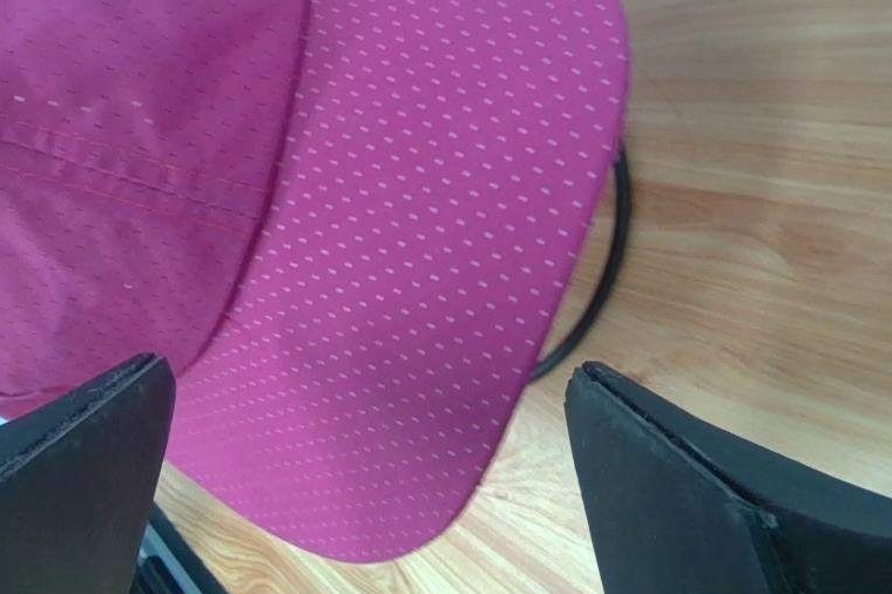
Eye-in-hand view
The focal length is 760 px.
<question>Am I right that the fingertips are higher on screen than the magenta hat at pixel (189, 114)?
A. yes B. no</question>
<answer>B</answer>
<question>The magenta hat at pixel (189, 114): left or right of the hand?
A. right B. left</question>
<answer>B</answer>
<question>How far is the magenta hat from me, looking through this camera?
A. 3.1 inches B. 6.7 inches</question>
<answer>B</answer>
